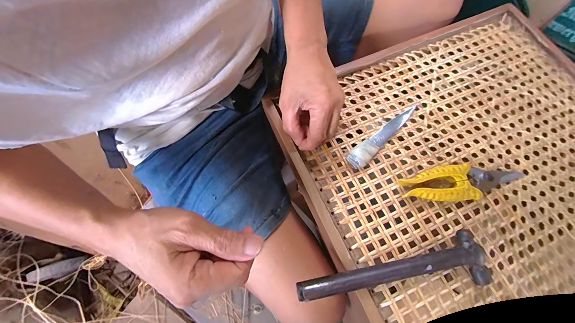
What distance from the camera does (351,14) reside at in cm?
41.6

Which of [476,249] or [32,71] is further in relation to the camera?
[476,249]

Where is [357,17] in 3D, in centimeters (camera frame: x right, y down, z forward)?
(11.9, -24.4, 41.5)

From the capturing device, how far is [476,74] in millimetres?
391

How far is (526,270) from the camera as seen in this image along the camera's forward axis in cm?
29.5

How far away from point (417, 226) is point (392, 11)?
15.02 inches

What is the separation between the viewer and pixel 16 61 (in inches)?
6.08

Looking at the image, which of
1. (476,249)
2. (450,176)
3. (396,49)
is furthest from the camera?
(396,49)

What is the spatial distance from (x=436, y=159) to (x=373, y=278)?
189 millimetres

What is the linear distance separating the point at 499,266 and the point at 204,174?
392 millimetres

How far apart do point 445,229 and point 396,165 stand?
99 millimetres

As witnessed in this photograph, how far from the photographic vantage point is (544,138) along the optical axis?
35.4 cm

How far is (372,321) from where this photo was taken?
0.889 ft

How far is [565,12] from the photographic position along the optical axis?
28.90 inches

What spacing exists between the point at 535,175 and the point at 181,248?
448 millimetres

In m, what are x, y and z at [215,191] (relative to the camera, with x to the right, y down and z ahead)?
(-0.099, 0.040, 0.333)

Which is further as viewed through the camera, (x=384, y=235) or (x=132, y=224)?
(x=384, y=235)

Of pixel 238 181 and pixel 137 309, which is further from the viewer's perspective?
pixel 137 309

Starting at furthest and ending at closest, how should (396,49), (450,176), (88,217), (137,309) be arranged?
(137,309) → (396,49) → (450,176) → (88,217)

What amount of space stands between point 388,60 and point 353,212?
10.16 inches

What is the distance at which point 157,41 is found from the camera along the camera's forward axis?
0.20 metres

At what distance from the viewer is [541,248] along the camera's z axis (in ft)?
0.99

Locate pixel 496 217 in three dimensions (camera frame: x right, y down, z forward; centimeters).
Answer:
(27.0, 7.3, 31.6)
